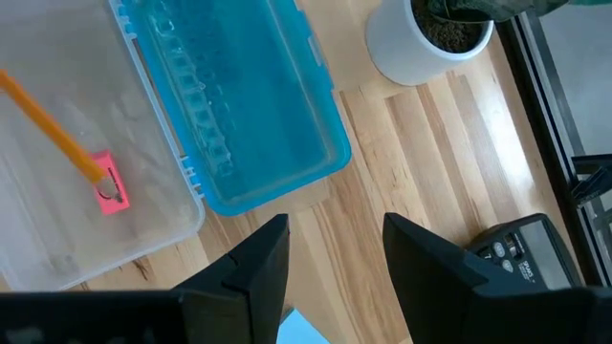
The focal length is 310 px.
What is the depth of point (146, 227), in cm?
25.9
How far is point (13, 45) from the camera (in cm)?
23.9
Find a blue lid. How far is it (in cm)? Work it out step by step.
Location: (241, 77)
Opposite edges: (168, 115), (315, 44)
Size in the image = √((315 − 168)² + (115 − 44)²) = 163 px
Physical size ≈ 14.2 cm
Depth = focal length × physical size / size in the image = 310 × 14.2 / 163 = 27.0 cm
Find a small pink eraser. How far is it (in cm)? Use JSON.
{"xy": [111, 205], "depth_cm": 24.5}
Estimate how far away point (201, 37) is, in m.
0.278
